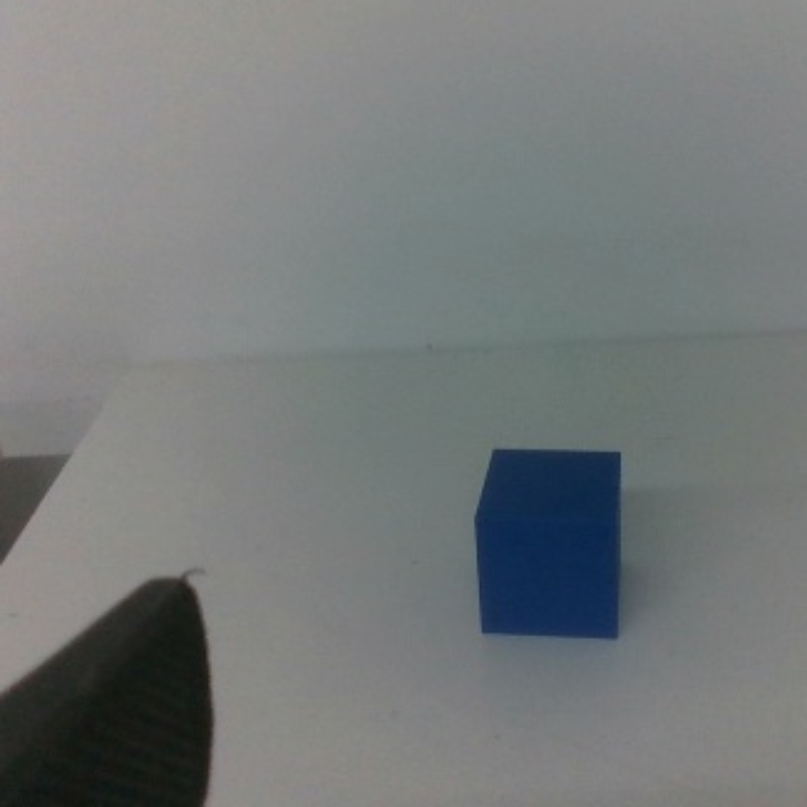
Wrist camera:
the blue cube separation from fingertips	10.8 in
